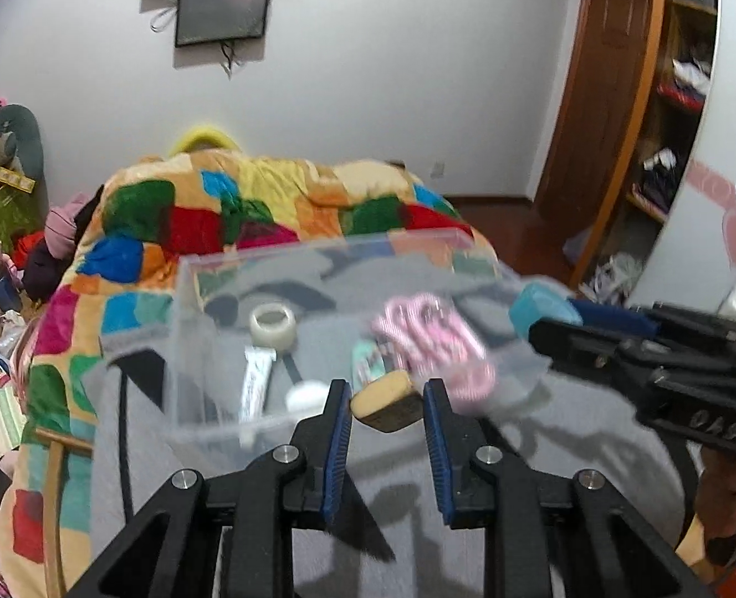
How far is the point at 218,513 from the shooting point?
0.215 feet

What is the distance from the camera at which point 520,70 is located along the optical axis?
1.639m

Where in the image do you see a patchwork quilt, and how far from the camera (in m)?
(256, 207), 0.725 m

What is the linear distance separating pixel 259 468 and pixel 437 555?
5.49 inches

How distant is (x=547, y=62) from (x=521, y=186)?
0.989 meters

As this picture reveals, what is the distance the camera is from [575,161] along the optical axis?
1.798m

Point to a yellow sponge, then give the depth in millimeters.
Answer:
(386,398), 116 millimeters

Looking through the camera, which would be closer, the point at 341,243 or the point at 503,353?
the point at 503,353

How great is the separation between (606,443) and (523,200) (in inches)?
99.26

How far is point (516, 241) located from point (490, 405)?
6.115 feet

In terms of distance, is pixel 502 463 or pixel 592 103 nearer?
pixel 502 463

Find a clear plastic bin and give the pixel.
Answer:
(189,335)

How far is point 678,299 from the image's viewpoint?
862 millimetres

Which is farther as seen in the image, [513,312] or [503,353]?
[503,353]

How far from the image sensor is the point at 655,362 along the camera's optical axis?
3.51 inches

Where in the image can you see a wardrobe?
(666, 85)

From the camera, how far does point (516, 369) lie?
208 mm

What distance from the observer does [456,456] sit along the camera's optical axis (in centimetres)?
8.1

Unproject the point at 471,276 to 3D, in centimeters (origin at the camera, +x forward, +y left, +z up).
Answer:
(31.3, -9.9, 2.1)

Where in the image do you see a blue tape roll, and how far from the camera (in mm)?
(541, 310), 150 mm

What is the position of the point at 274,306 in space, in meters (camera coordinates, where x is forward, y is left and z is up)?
(0.278, 0.078, -0.006)

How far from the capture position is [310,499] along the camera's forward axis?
70 millimetres

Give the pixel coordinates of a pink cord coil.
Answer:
[433, 335]
